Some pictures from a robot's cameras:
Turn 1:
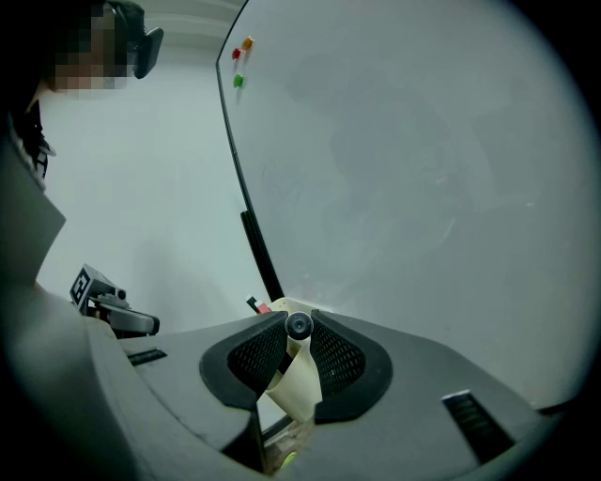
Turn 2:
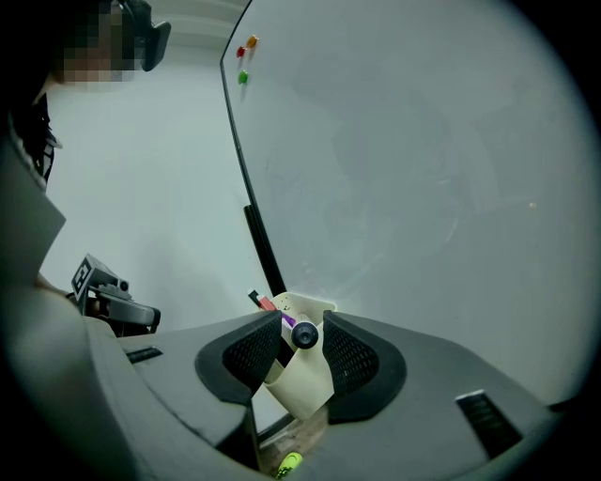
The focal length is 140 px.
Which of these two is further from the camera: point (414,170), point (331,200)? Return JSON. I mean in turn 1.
{"result": "point (331,200)"}
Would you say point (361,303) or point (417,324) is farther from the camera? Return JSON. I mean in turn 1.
{"result": "point (361,303)"}
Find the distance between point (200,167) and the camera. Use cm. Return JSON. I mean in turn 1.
{"result_cm": 34.4}
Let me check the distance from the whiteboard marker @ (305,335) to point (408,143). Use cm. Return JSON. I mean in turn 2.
{"result_cm": 13.6}
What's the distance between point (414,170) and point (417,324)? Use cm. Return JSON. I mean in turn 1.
{"result_cm": 10.7}
